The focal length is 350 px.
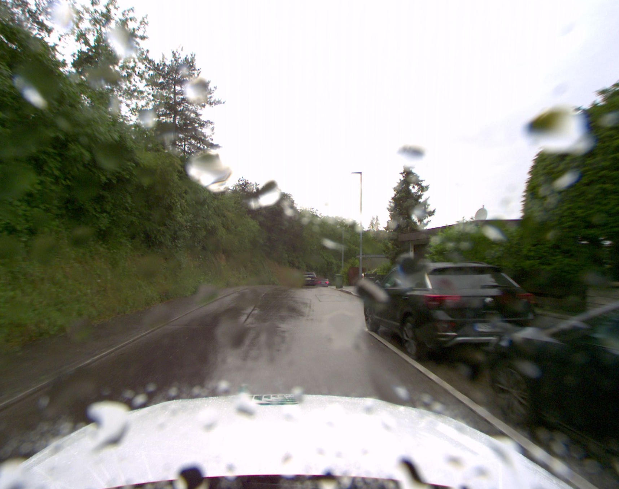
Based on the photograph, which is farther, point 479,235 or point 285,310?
point 285,310

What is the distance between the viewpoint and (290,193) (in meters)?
57.5

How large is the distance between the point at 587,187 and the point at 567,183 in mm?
443

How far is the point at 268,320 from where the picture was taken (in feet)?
31.3

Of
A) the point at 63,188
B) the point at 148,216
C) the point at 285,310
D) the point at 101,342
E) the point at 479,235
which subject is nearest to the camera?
the point at 101,342

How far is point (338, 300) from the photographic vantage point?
626 inches

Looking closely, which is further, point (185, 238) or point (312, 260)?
point (312, 260)

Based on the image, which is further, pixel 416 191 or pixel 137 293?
pixel 416 191

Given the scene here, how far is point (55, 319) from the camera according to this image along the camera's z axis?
656 cm

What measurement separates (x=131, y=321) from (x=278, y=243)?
4903 centimetres

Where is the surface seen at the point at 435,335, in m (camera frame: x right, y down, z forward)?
(1.81, 1.34, 5.41)

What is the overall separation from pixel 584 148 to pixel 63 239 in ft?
36.9

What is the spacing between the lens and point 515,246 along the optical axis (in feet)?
28.3

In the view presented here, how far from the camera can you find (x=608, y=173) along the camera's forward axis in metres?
6.69

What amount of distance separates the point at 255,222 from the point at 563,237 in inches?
1692

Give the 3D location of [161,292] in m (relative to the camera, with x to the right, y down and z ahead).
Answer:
(-6.02, 1.92, 13.38)

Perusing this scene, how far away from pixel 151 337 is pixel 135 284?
16.3ft

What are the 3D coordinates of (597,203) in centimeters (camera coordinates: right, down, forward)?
(480, -66, 667)

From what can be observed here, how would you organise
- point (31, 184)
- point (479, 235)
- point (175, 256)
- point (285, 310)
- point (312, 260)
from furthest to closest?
point (312, 260)
point (175, 256)
point (285, 310)
point (479, 235)
point (31, 184)

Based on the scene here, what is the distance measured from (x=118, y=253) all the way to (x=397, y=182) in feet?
56.3

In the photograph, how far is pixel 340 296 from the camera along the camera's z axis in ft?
61.4

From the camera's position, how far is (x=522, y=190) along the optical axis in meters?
8.48

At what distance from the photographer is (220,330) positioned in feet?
26.1
